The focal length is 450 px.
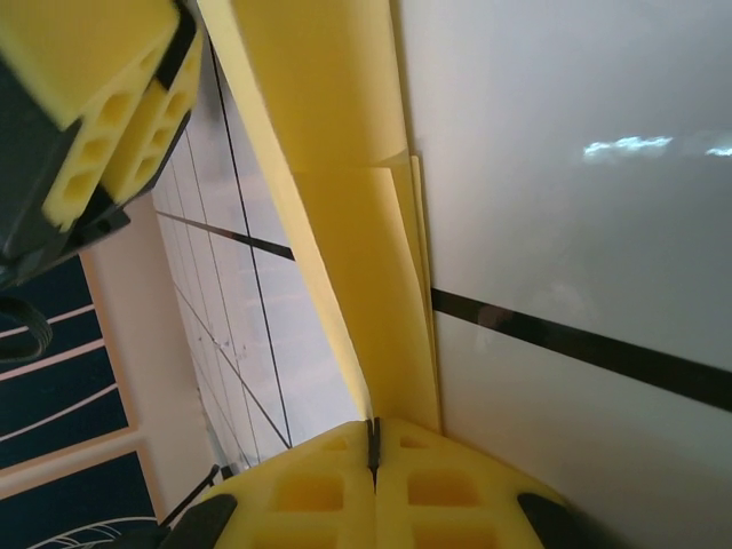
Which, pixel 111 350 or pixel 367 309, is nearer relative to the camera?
pixel 367 309

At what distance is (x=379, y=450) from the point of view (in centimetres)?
7.6

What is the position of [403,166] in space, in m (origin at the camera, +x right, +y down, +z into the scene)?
(0.006, -0.018, 0.072)

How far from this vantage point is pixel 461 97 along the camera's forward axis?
6.1 cm

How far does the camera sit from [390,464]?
71mm

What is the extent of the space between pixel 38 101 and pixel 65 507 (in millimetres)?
805

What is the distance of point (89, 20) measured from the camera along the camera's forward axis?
9.8cm

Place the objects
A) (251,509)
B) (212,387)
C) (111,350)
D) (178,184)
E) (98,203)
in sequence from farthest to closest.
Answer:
1. (111,350)
2. (212,387)
3. (178,184)
4. (98,203)
5. (251,509)

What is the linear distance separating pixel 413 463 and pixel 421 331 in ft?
0.07

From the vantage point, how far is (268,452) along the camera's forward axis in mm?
274

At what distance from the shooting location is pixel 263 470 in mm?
71

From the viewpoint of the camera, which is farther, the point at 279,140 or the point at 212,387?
the point at 212,387

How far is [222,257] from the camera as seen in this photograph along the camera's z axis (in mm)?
252

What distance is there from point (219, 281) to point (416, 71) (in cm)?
24.1

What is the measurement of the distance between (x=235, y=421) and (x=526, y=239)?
14.85 inches

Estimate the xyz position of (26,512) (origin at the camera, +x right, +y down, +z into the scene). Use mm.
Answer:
(-501, 345, 663)

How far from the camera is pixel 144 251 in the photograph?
2.133ft

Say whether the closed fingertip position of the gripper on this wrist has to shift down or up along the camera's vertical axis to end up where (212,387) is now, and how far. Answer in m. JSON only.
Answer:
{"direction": "down", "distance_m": 0.085}

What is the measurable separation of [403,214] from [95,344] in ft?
2.33

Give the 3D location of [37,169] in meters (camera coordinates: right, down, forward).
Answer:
(-0.074, -0.025, 0.101)

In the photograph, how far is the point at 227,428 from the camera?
0.47m

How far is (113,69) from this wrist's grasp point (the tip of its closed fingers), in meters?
0.10

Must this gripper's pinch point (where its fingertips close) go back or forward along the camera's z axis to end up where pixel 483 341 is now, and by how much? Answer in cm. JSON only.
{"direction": "back", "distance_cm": 2.3}

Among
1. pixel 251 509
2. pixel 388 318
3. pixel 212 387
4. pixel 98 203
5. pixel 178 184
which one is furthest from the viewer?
pixel 212 387

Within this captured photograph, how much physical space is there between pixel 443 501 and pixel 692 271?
5.1 cm

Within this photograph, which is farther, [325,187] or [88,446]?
[88,446]

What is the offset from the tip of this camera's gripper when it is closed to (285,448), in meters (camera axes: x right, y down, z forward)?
(-0.042, 0.049, 0.129)
